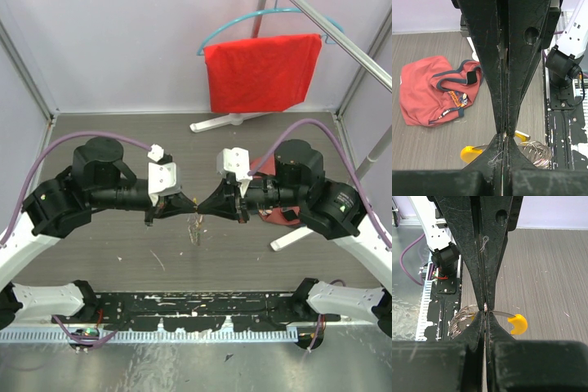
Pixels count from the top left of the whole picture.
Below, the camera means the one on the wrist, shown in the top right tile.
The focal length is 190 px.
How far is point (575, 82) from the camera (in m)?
0.58
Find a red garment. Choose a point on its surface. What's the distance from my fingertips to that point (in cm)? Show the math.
Where the fingertips would meet: at (501, 138), depth: about 14.9 cm
Red garment: at (432, 95), depth: about 58.5 cm
Forward = object depth - fingertip depth = 58.5 - 14.9 = 43.6 cm
Right of the fingertips: about -22.2 cm
Down from the fingertips: about -8.5 cm
Distance = sqrt(forward^2 + right^2 + down^2) = sqrt(43.6^2 + (-22.2)^2 + (-8.5)^2) = 49.7 cm
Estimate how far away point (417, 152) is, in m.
0.56
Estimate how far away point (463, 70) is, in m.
0.62
